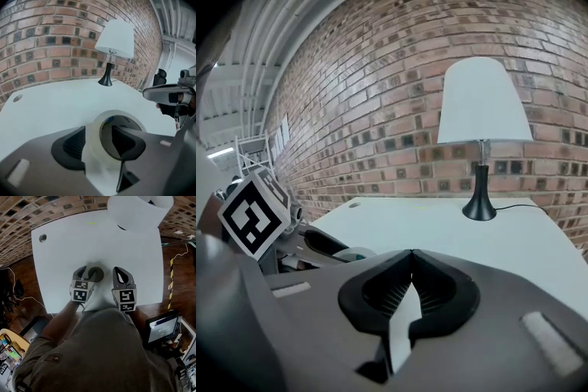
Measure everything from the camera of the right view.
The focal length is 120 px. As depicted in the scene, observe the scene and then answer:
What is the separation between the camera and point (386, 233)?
29.5 cm

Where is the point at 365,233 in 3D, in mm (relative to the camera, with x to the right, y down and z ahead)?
(-78, 104, 319)

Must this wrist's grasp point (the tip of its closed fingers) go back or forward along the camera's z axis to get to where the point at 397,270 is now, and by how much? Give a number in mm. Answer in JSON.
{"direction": "back", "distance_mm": 25}

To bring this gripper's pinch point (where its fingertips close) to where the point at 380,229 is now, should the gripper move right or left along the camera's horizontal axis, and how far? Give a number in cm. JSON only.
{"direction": "left", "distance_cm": 4.6}

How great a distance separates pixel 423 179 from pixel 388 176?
159mm

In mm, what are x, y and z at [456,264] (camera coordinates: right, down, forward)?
(45, 50, 69)

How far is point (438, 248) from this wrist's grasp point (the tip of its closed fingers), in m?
0.138

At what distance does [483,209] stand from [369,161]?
0.472 meters

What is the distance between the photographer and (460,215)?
0.932 feet

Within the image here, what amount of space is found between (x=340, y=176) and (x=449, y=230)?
634mm

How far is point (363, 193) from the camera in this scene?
610 millimetres

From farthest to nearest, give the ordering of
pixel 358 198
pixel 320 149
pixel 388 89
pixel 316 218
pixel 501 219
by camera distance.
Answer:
1. pixel 316 218
2. pixel 320 149
3. pixel 358 198
4. pixel 388 89
5. pixel 501 219

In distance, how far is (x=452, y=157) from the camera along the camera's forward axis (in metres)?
0.338

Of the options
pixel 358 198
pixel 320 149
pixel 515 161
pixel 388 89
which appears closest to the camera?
pixel 515 161

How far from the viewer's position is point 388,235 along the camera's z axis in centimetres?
28.9

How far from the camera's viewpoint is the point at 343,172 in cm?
63.2

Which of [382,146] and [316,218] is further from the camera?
[316,218]

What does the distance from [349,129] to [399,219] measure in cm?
47.7

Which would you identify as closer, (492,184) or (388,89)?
(492,184)

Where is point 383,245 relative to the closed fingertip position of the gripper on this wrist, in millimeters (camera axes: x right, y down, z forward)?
(-32, 64, 147)

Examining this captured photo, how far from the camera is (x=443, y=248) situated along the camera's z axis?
0.201 metres

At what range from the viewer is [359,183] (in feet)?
1.969

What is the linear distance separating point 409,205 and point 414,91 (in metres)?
0.410

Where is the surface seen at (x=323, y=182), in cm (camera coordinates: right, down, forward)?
(-48.3, -9.2, 78.2)

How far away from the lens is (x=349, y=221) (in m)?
0.398

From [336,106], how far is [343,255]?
67.6 cm

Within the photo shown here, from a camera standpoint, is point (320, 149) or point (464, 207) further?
point (320, 149)
